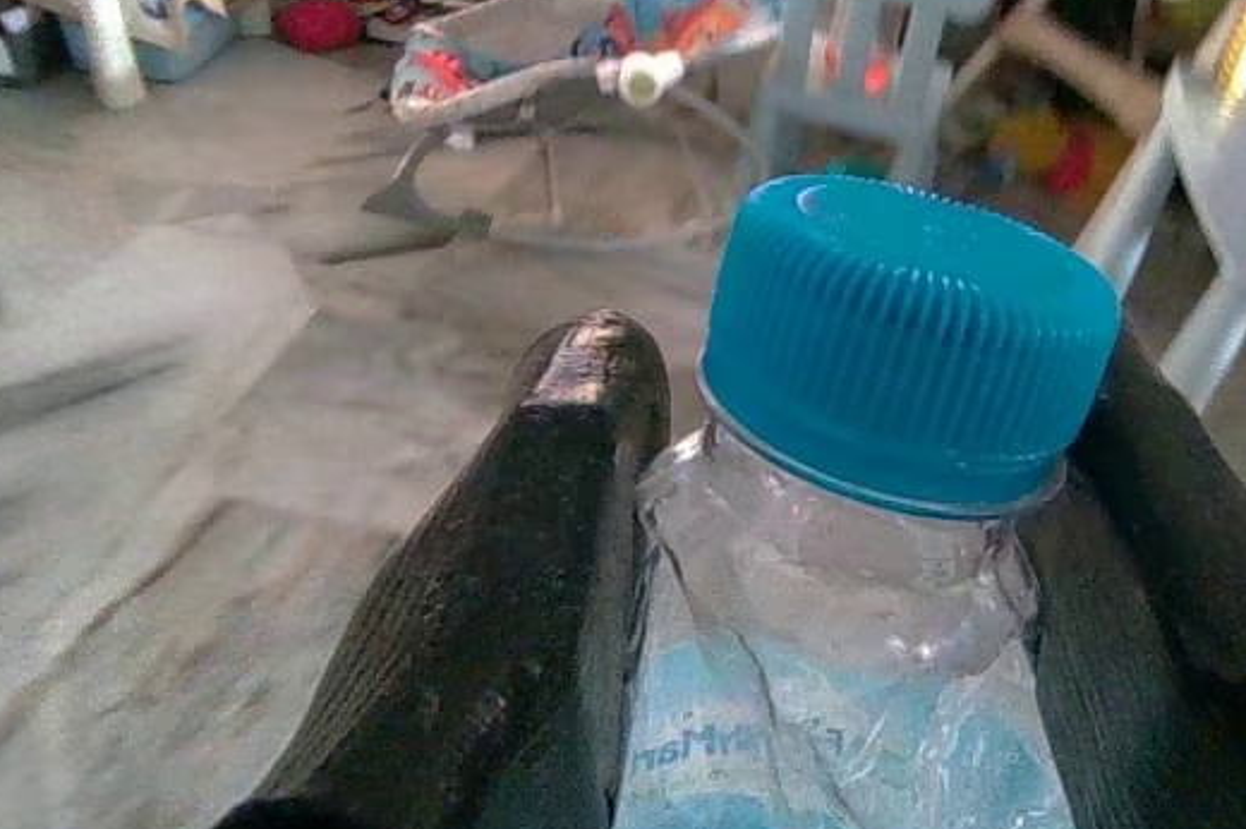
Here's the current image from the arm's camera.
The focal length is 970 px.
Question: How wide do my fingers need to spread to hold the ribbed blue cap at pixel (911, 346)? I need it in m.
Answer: 0.028

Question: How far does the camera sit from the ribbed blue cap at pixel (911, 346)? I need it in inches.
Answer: 2.5

